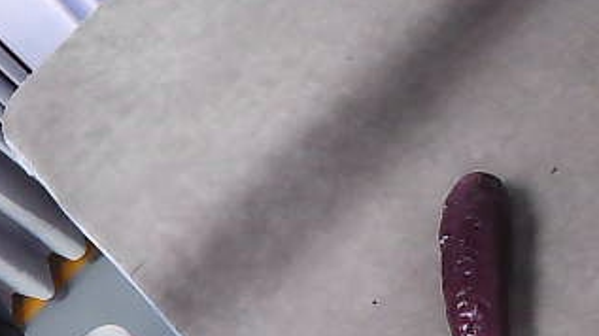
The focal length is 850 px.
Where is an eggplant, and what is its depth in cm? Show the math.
Position in the image: (477, 285)
Endpoints: (444, 304), (509, 304)
Apparent size = 509 - 444 = 65 px
Real size ≈ 3.7 cm
Distance = focal length × real size / apparent size = 850 × 3.7 / 65 = 48.4 cm
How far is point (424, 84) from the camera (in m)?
0.634
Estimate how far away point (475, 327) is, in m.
0.486
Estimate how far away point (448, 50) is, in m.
0.638
